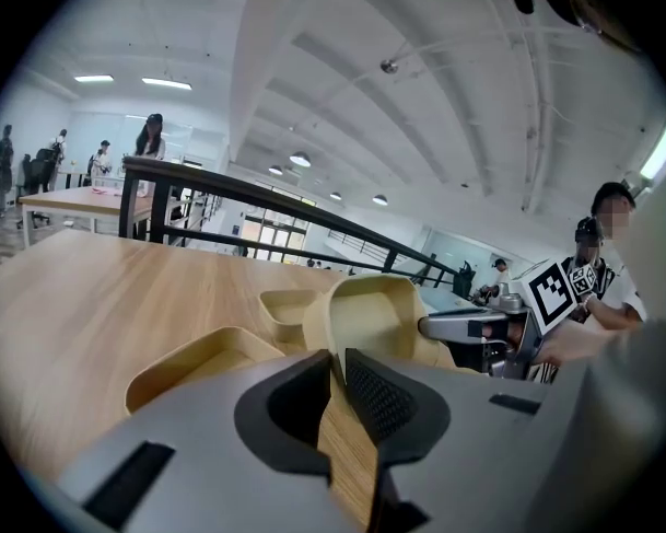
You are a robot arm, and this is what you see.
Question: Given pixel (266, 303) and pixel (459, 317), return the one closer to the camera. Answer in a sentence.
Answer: Pixel (459, 317) is closer.

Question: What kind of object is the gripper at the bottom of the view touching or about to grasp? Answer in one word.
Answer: Container

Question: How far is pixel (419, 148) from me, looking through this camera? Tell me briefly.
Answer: Somewhere near 327 cm.

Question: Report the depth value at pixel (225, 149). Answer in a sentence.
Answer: It's roughly 322 cm from the lens.

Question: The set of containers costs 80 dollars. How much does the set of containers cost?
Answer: 80 dollars

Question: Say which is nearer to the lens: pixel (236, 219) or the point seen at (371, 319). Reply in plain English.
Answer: The point seen at (371, 319), by the look of it.

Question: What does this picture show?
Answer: A gripper with black fingertips is close to some pale yellow containers on a wooden table, with another gripper device, a dark railing and several people in a large white room.

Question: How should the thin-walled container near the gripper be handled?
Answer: Grip the rim gently

